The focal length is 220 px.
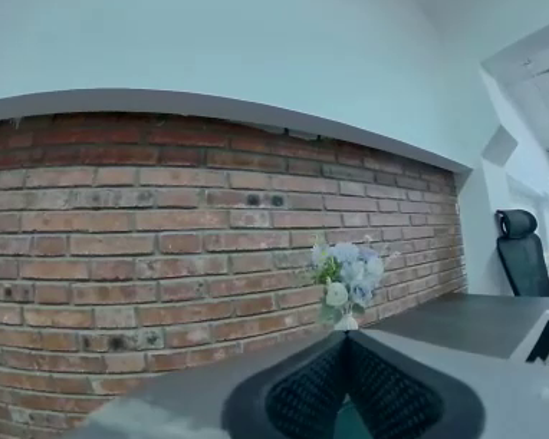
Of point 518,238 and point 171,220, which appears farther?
point 518,238

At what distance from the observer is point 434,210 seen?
861 mm

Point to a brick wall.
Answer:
[134, 221]

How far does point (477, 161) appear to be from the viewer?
827 millimetres

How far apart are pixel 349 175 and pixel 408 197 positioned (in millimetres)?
324

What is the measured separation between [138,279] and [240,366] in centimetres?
33.0

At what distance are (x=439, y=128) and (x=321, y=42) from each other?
653 mm

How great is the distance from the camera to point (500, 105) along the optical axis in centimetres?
75.1

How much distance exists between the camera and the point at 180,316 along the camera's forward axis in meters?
0.53

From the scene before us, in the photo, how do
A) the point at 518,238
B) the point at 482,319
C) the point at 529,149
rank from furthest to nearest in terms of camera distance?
the point at 529,149 → the point at 518,238 → the point at 482,319

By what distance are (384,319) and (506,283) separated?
30.85 inches

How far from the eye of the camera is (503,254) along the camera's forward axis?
64.7cm

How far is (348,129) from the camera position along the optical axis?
24.93 inches

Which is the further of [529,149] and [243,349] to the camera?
[529,149]

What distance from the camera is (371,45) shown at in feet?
2.29

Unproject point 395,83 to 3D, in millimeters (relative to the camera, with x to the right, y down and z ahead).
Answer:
(466, -573, 707)

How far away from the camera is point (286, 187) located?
0.66 meters

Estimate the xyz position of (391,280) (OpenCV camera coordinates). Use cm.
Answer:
(43.4, 23.9, 72.3)
